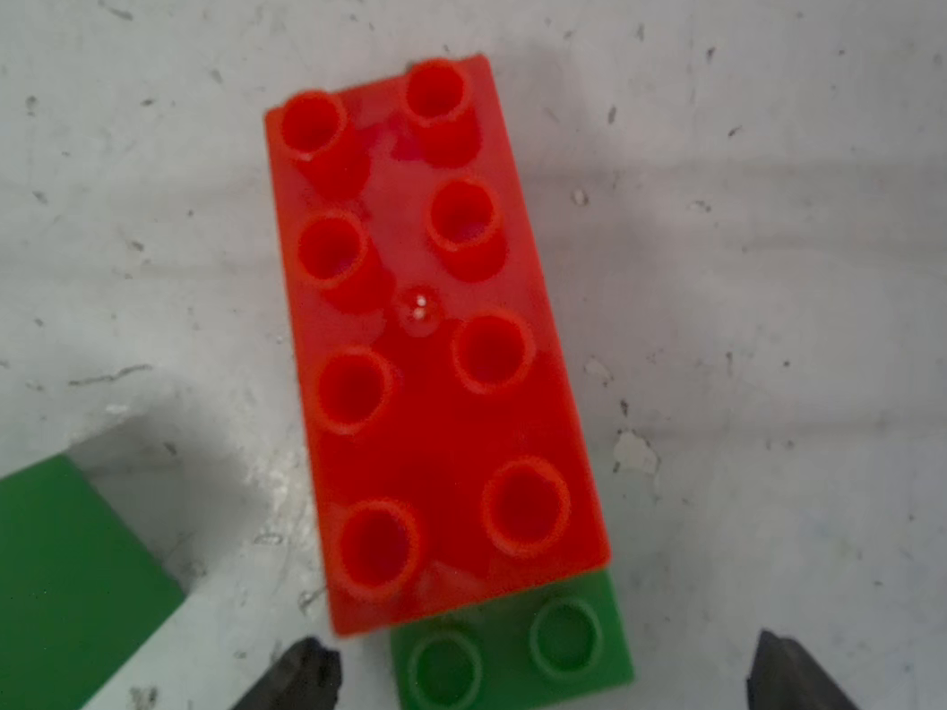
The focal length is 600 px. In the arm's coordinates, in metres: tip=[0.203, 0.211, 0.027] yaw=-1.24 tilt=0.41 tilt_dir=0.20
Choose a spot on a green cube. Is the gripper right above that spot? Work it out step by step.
Green cube: at (514, 672)
Going straight down, the gripper lands at: (548, 623)
Gap right in the picture ≈ -0.006 m
Gap up in the picture ≈ 0.010 m, after correcting for the viewing angle (in raw pixels, the point is below the landing spot)
Picture right, in the arm's axes = (cos(yaw), sin(yaw)) = (cos(-1.24), sin(-1.24)) = (0.325, -0.946)
Picture up, in the arm's axes = (-sin(yaw), cos(yaw)) = (0.946, 0.325)
Move = gap right × picture right + gap up × picture up = -0.006 × (0.325, -0.946) + 0.010 × (0.946, 0.325) = (0.008, 0.009) m
Target = tip + move = (0.203, 0.211) + (0.008, 0.009) = (0.211, 0.220) m
Distance to move = √(0.008² + 0.009²) = 0.012 m
Lined up (within 0.02 m)? 0.012 < 0.02, so yes
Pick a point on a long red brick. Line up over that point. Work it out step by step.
Long red brick: at (435, 342)
Going straight down, the gripper lands at: (548, 623)
Gap right in the picture ≈ -0.016 m
Gap up in the picture ≈ 0.050 m
Picture right, in the arm's axes = (cos(yaw), sin(yaw)) = (cos(-1.24), sin(-1.24)) = (0.325, -0.946)
Picture up, in the arm's axes = (-sin(yaw), cos(yaw)) = (0.946, 0.325)
Move = gap right × picture right + gap up × picture up = -0.016 × (0.325, -0.946) + 0.050 × (0.946, 0.325) = (0.042, 0.031) m
Target = tip + move = (0.203, 0.211) + (0.042, 0.031) = (0.245, 0.242) m
Distance to move = √(0.042² + 0.031²) = 0.052 m
Lined up before the move (within 0.02 m)? 0.052 ≥ 0.02, so no
